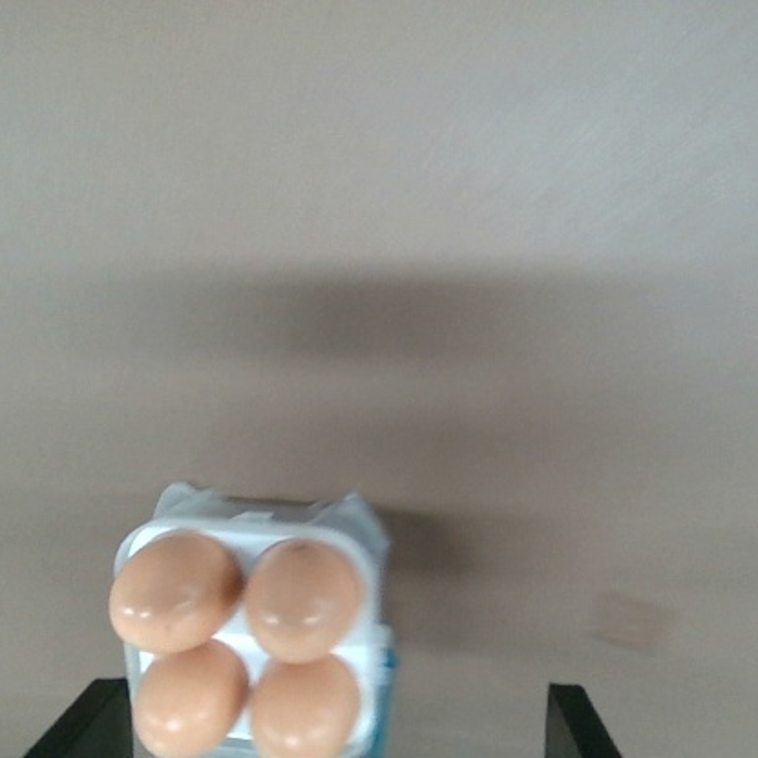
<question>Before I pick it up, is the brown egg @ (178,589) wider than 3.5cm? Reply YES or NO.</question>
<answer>YES.</answer>
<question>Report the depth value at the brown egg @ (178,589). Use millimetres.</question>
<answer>Maybe 245mm.</answer>
